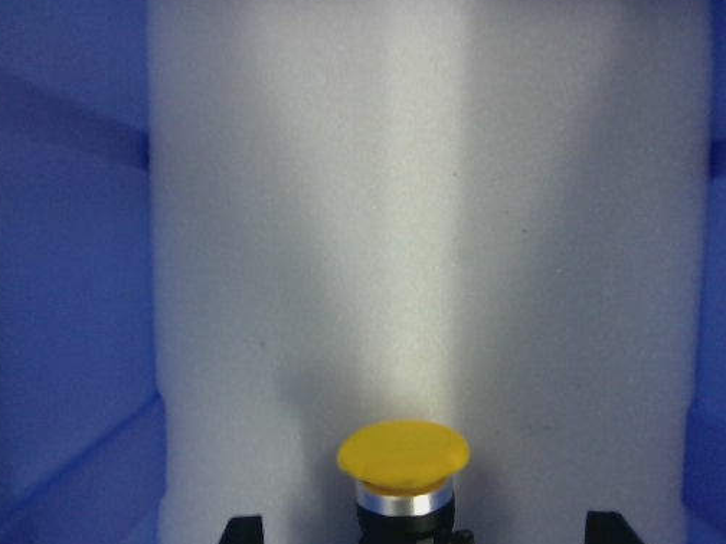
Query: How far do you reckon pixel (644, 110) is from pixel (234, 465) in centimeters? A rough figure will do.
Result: 17 cm
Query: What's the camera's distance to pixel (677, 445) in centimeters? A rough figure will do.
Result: 21 cm
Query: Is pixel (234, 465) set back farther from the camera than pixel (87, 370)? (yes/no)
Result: yes
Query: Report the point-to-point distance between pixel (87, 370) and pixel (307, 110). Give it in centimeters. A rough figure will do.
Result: 10 cm
